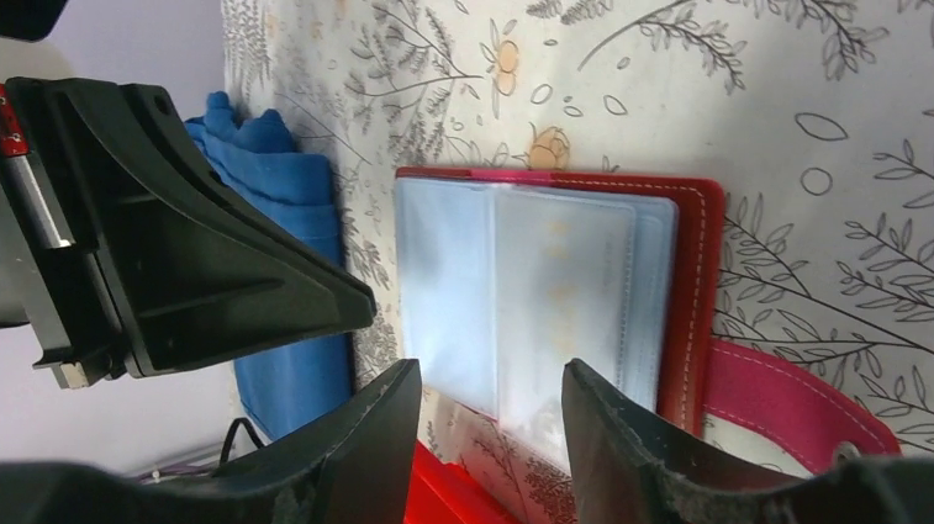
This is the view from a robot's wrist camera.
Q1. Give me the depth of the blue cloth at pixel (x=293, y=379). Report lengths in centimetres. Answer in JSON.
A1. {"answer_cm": 35.0}

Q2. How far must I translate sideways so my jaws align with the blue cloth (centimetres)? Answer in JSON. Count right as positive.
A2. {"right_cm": -13.0}

